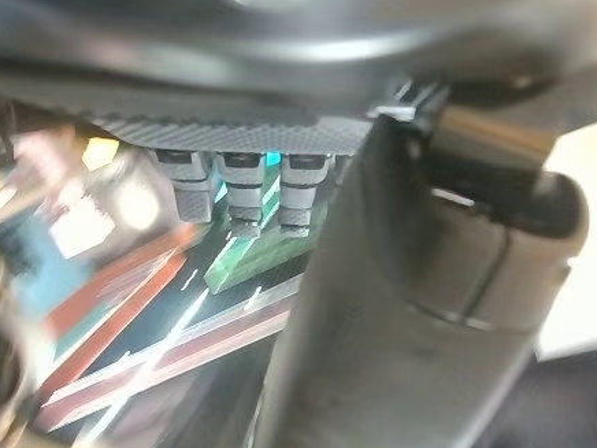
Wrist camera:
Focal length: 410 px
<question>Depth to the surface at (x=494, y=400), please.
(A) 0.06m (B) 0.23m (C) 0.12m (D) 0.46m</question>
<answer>(A) 0.06m</answer>
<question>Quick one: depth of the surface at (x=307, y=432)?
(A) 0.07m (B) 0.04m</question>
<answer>(A) 0.07m</answer>
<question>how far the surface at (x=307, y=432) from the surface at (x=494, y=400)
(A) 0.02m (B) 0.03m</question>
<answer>(B) 0.03m</answer>
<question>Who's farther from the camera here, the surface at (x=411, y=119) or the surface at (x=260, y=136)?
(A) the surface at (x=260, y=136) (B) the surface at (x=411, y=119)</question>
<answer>(A) the surface at (x=260, y=136)</answer>
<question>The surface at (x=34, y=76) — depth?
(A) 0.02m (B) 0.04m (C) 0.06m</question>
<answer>(C) 0.06m</answer>
